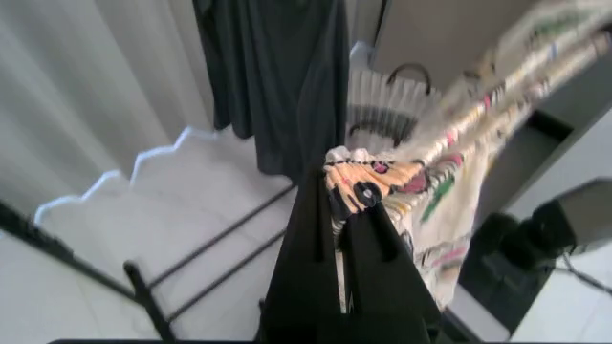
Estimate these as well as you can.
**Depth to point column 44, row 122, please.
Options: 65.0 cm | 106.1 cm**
106.1 cm

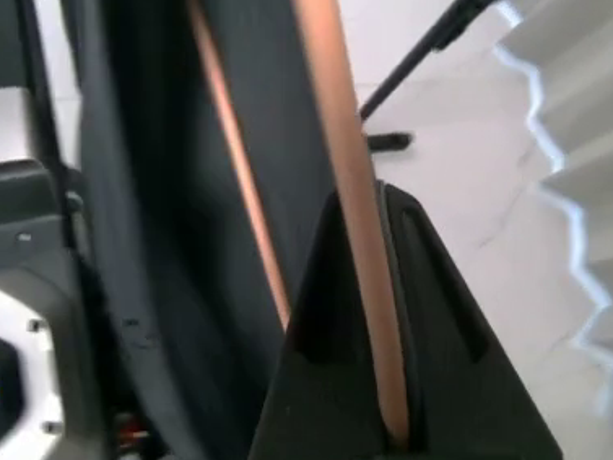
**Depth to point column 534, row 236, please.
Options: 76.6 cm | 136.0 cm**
136.0 cm

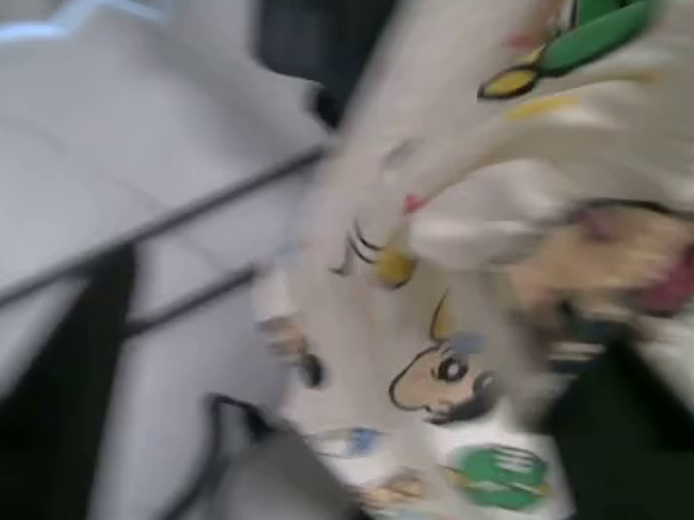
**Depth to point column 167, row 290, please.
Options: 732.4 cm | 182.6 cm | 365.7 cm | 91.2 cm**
91.2 cm

